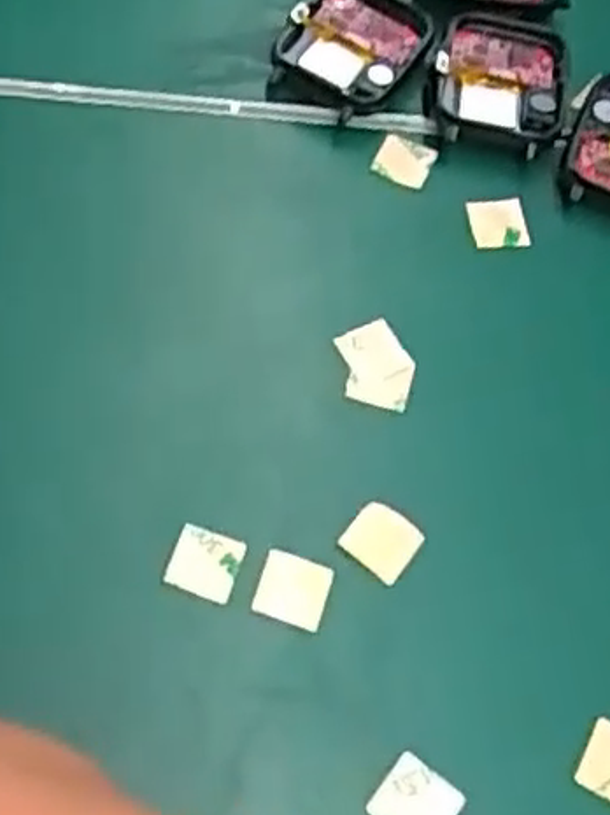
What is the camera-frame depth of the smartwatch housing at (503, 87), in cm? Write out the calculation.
Edges: (524, 22), (524, 160)
Physical size across the line of sight ≈ 4.0 cm
Apparent size = 160 - 22 = 138 px
Focal length ≈ 1170 px
Depth = focal length * physical size / apparent size = 1170 * 4.0 / 138 = 33.9 cm
